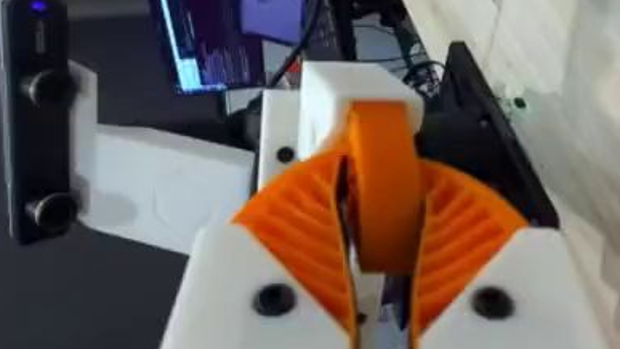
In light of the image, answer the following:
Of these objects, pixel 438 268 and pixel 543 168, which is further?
pixel 543 168

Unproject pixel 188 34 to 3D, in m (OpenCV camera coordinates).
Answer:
(-0.480, -0.560, 2.368)

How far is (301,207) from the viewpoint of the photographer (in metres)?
0.174

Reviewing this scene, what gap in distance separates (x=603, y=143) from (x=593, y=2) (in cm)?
8.0

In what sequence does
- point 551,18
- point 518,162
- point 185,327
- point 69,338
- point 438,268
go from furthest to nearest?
1. point 69,338
2. point 518,162
3. point 551,18
4. point 438,268
5. point 185,327

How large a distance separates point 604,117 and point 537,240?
0.194 metres

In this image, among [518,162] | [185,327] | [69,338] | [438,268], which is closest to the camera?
[185,327]

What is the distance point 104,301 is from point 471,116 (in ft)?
6.229

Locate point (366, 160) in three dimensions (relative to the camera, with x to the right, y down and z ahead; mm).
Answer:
(17, -4, 179)

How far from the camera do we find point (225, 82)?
260.7cm

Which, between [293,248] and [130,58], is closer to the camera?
[293,248]

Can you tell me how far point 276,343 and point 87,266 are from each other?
2.239 metres

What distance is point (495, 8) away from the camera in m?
0.429

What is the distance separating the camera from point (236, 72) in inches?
101.02

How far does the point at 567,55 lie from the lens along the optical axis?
34.2cm

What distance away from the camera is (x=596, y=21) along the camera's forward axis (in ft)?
1.018

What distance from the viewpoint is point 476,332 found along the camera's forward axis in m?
0.128

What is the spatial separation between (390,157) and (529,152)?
0.263m

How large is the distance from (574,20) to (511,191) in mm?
138

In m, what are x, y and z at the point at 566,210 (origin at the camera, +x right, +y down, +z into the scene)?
(0.166, 0.024, 0.367)

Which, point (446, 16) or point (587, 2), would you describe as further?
point (446, 16)

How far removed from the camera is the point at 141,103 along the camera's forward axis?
3.544 meters

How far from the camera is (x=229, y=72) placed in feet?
8.405
